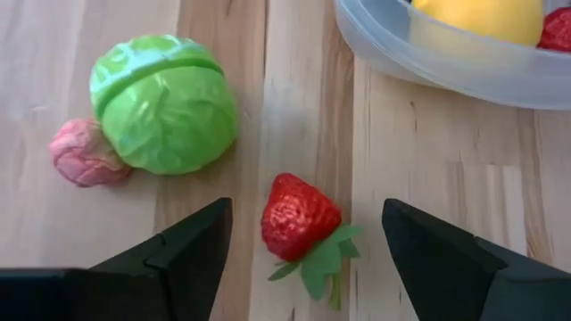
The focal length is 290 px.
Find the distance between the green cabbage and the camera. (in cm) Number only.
9
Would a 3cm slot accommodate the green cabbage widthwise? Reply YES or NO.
NO
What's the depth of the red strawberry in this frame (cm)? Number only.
10
